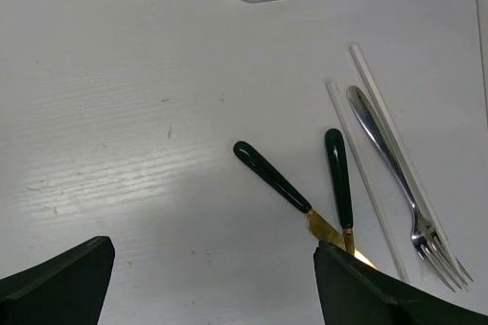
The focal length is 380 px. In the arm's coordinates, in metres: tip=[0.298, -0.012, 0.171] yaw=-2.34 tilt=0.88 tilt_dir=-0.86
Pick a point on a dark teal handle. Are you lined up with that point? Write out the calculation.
Dark teal handle: at (244, 150)
Spot straight below the gripper: (198, 224)
Error right in the image: about 0.036 m
Error up in the image: about 0.060 m
Image right, in the arm's axes = (cos(yaw), sin(yaw)) = (cos(-2.34), sin(-2.34)) = (-0.696, -0.718)
Image up, in the arm's axes = (-sin(yaw), cos(yaw)) = (0.718, -0.696)
Move = error right * image right + error up * image up = 0.036 * (-0.696, -0.718) + 0.060 * (0.718, -0.696) = (0.018, -0.068) m
Target = tip + move = (0.298, -0.012) + (0.018, -0.068) = (0.316, -0.080) m
Distance to move = sqrt(0.018^2 + (-0.068)^2) = 0.070 m
Lined up (within 0.02 m)? 0.070 >= 0.02, so no
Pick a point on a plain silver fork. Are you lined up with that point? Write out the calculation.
Plain silver fork: at (429, 247)
Spot straight below the gripper: (198, 224)
Error right in the image: about 0.203 m
Error up in the image: about -0.022 m
Image right, in the arm's axes = (cos(yaw), sin(yaw)) = (cos(-2.34), sin(-2.34)) = (-0.696, -0.718)
Image up, in the arm's axes = (-sin(yaw), cos(yaw)) = (0.718, -0.696)
Move = error right * image right + error up * image up = 0.203 * (-0.696, -0.718) + (-0.022) * (0.718, -0.696) = (-0.157, -0.130) m
Target = tip + move = (0.298, -0.012) + (-0.157, -0.130) = (0.141, -0.142) m
Distance to move = sqrt((-0.157)^2 + (-0.130)^2) = 0.204 m
Lined up (within 0.02 m)? 0.204 >= 0.02, so no
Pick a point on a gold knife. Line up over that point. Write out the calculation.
Gold knife: at (320, 228)
Spot straight below the gripper: (198, 224)
Error right in the image: about 0.102 m
Error up in the image: about -0.004 m
Image right, in the arm's axes = (cos(yaw), sin(yaw)) = (cos(-2.34), sin(-2.34)) = (-0.696, -0.718)
Image up, in the arm's axes = (-sin(yaw), cos(yaw)) = (0.718, -0.696)
Move = error right * image right + error up * image up = 0.102 * (-0.696, -0.718) + (-0.004) * (0.718, -0.696) = (-0.074, -0.070) m
Target = tip + move = (0.298, -0.012) + (-0.074, -0.070) = (0.224, -0.082) m
Distance to move = sqrt((-0.074)^2 + (-0.070)^2) = 0.102 m
Already lined up (within 0.02 m)? 0.102 >= 0.02, so no
